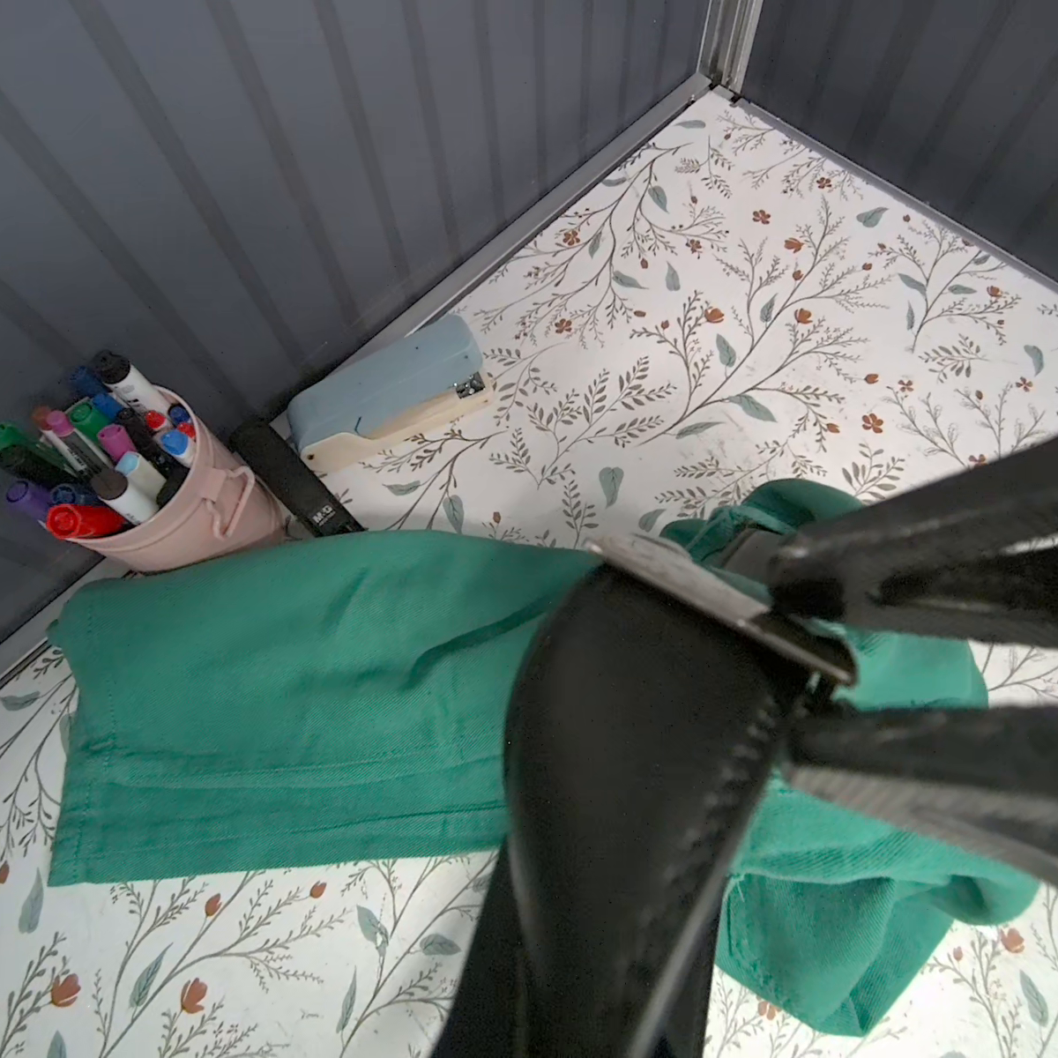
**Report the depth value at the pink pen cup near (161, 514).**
Approx. 31.8cm.

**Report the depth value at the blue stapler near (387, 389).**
Approx. 41.6cm.

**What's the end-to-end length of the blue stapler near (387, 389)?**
Approx. 14.6cm.

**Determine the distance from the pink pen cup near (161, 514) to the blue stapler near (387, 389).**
Approx. 16.0cm.

